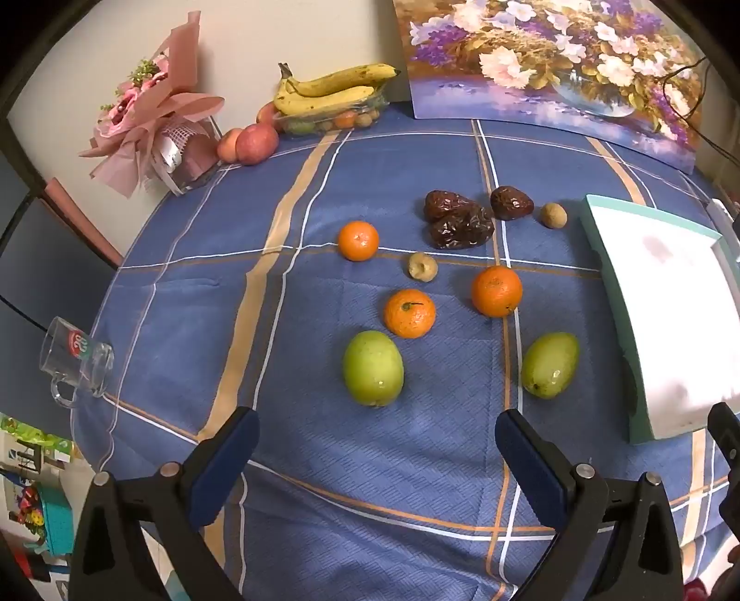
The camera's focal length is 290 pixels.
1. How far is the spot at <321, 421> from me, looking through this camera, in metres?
About 0.192 metres.
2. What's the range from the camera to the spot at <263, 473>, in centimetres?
About 18.0 centimetres.
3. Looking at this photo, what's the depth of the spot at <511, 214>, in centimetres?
About 22.4 centimetres.
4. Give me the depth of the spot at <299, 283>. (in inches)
About 9.9 inches.
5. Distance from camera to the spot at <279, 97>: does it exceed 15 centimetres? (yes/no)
Yes.
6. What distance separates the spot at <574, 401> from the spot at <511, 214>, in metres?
About 0.169 metres.
